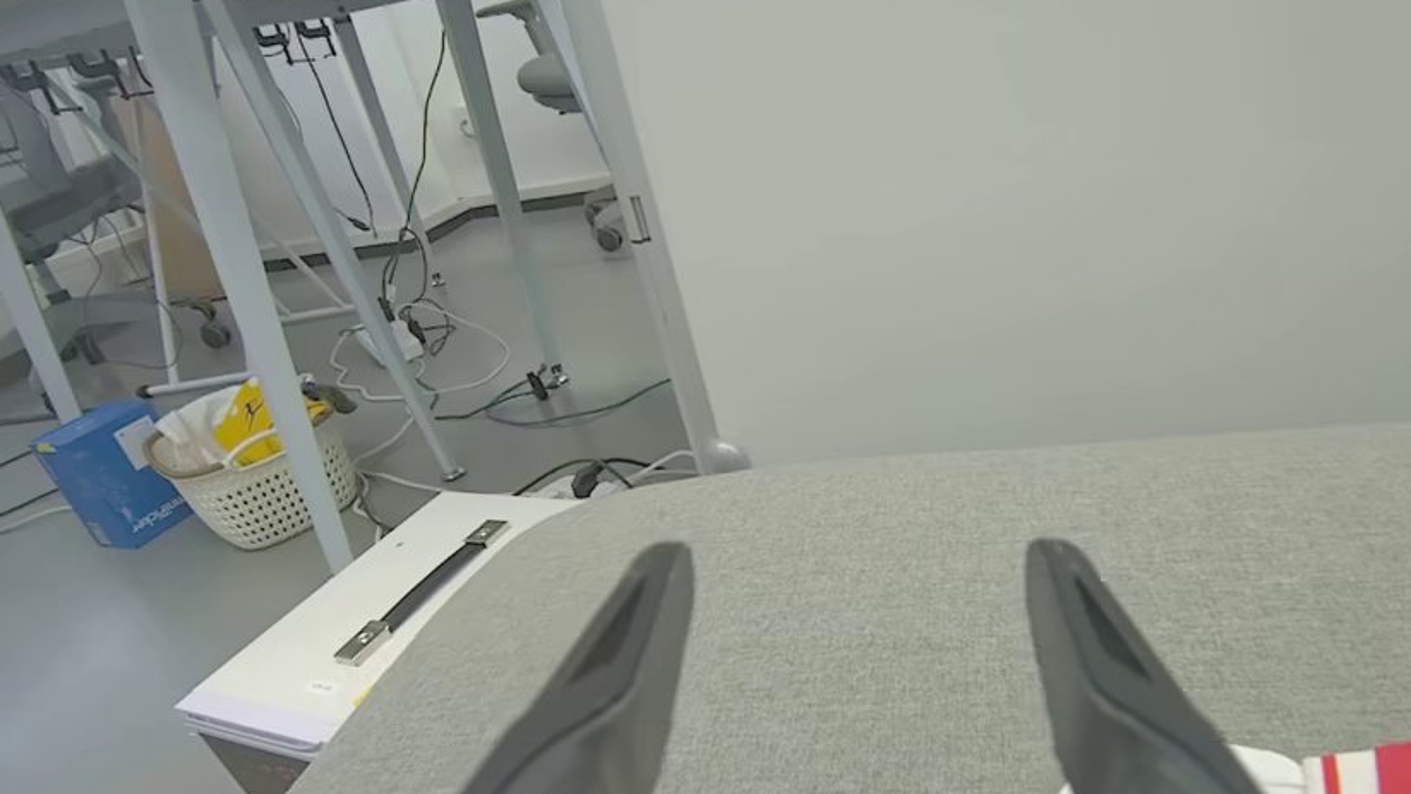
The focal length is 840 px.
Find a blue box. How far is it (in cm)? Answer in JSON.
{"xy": [91, 451], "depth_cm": 124.9}
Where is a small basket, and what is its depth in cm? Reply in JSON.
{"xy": [251, 503], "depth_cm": 121.9}
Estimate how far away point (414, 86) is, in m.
2.62
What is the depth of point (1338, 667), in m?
0.25
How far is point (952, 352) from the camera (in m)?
0.64
